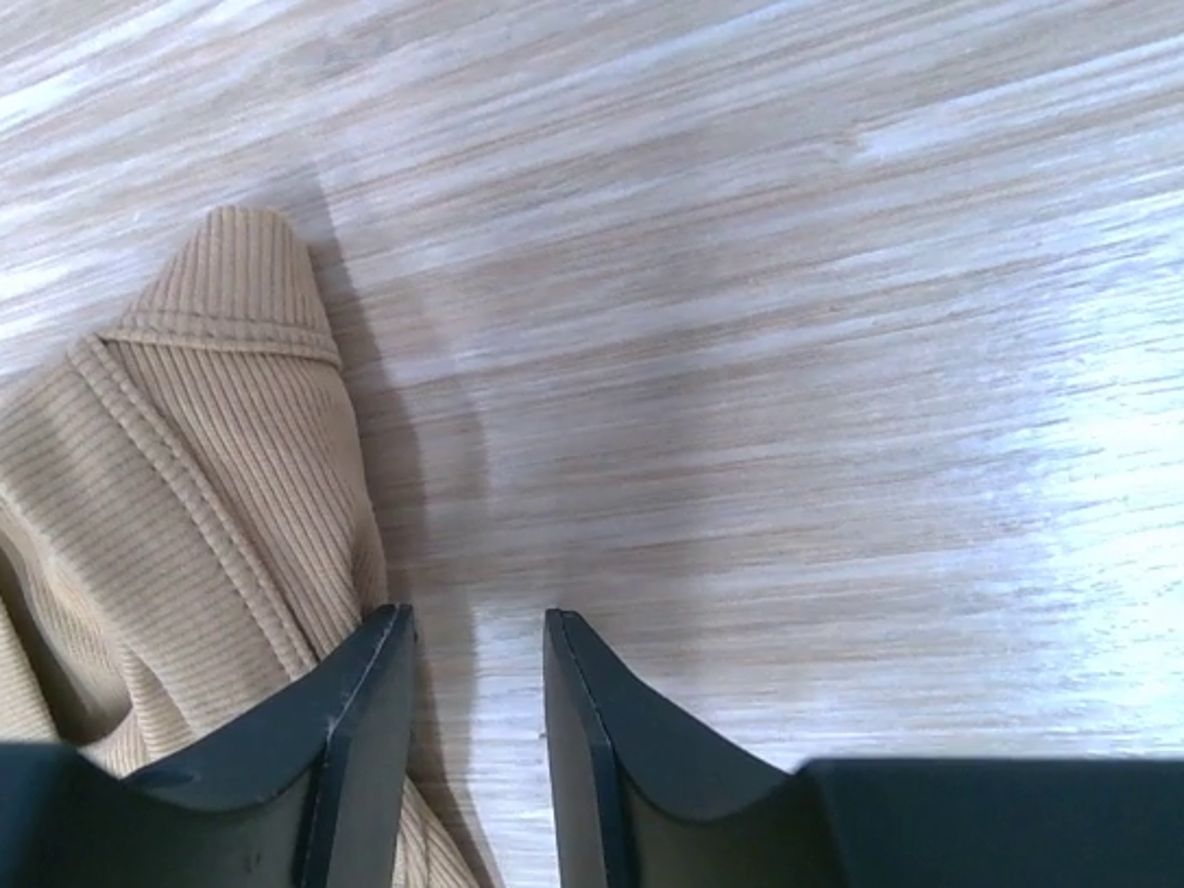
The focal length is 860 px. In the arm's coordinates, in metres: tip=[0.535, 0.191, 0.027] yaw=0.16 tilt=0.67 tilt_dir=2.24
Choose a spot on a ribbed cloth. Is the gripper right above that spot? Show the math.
Ribbed cloth: pixel (129, 544)
Spot straight below the gripper: (488, 610)
Offset right in the picture ≈ -0.044 m
Offset up in the picture ≈ 0.019 m
Picture right, in the arm's axes = (cos(yaw), sin(yaw)) = (cos(0.16), sin(0.16)) = (0.987, 0.159)
Picture up, in the arm's axes = (-sin(yaw), cos(yaw)) = (-0.159, 0.987)
Move = offset right · picture right + offset up · picture up = -0.044 · (0.987, 0.159) + 0.019 · (-0.159, 0.987) = (-0.046, 0.012) m
Target = tip + move = (0.535, 0.191) + (-0.046, 0.012) = (0.489, 0.203) m
Distance to move = √((-0.046)² + 0.012²) = 0.048 m
Lined up (within 0.02 m)? 0.048 ≥ 0.02, so no
